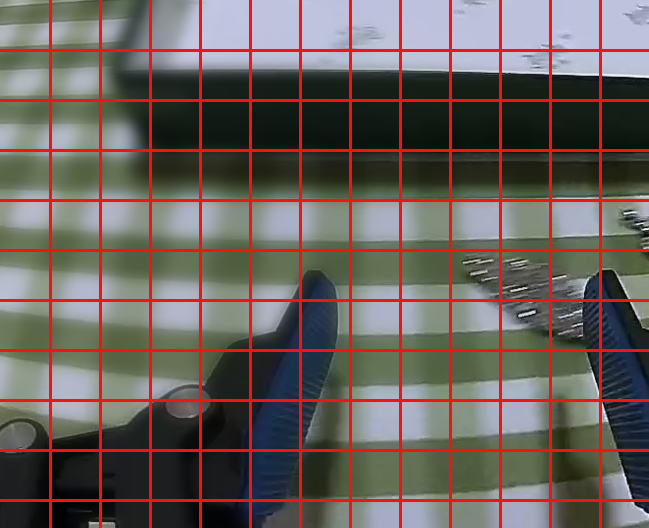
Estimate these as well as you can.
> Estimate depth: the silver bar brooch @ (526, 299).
16.0 cm
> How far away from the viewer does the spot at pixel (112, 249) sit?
17.6 cm
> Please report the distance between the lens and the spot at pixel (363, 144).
18.5 cm
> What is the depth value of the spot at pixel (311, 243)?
17.4 cm
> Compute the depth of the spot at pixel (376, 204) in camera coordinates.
18.0 cm
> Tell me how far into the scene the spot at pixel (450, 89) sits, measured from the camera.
16.0 cm
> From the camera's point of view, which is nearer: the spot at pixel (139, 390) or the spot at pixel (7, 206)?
the spot at pixel (139, 390)
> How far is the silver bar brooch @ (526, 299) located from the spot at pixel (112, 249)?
12.0 cm
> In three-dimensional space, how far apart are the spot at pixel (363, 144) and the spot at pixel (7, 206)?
12.2 cm
